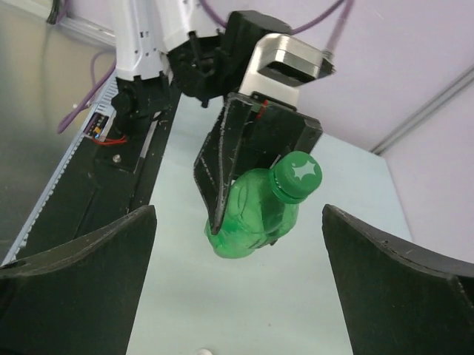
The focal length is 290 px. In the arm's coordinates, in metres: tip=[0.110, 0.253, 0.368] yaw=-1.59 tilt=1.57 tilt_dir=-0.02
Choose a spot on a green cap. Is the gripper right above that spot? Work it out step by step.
Green cap: pixel (297, 175)
Spot straight below the gripper: (134, 336)
Offset right in the picture ≈ 0.039 m
Offset up in the picture ≈ 0.037 m
Picture right, in the arm's axes = (cos(yaw), sin(yaw)) = (cos(-1.59), sin(-1.59)) = (-0.019, -1.000)
Picture up, in the arm's axes = (-sin(yaw), cos(yaw)) = (1.000, -0.019)
Move = offset right × picture right + offset up × picture up = 0.039 × (-0.019, -1.000) + 0.037 × (1.000, -0.019) = (0.036, -0.040) m
New position = tip + move = (0.110, 0.253) + (0.036, -0.040) = (0.146, 0.213) m
Distance to move = √(0.036² + (-0.040)²) = 0.054 m
Lined up (within 0.02 m)? 0.054 ≥ 0.02, so no
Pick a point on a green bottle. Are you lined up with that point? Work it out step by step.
Green bottle: pixel (265, 197)
Spot straight below the gripper: (134, 336)
Offset right in the picture ≈ 0.037 m
Offset up in the picture ≈ 0.042 m
Picture right, in the arm's axes = (cos(yaw), sin(yaw)) = (cos(-1.59), sin(-1.59)) = (-0.019, -1.000)
Picture up, in the arm's axes = (-sin(yaw), cos(yaw)) = (1.000, -0.019)
Move = offset right × picture right + offset up × picture up = 0.037 × (-0.019, -1.000) + 0.042 × (1.000, -0.019) = (0.041, -0.038) m
New position = tip + move = (0.110, 0.253) + (0.041, -0.038) = (0.151, 0.215) m
Distance to move = √(0.041² + (-0.038)²) = 0.056 m
Lined up (within 0.02 m)? 0.056 ≥ 0.02, so no
